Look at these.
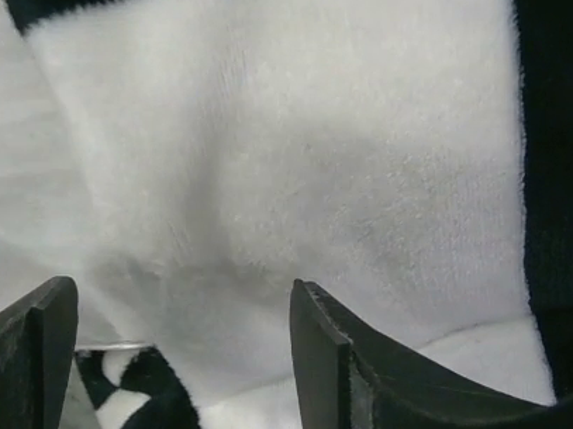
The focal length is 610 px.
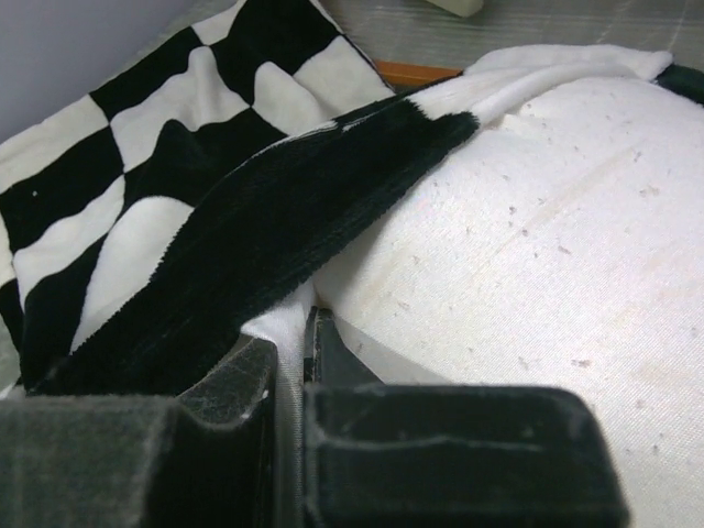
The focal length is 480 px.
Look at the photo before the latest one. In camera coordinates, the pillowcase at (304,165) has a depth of 15.0 centimetres.
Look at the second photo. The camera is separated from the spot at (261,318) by 12.5 centimetres.
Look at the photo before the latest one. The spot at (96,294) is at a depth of 16.9 centimetres.
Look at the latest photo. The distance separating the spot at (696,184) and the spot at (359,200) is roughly 9.3 centimetres.
